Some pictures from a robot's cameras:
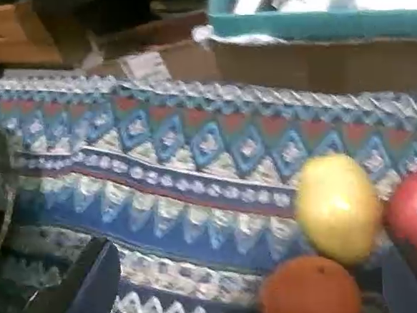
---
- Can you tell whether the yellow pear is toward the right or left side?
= right
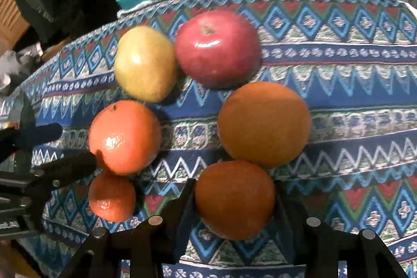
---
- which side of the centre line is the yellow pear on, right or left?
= left
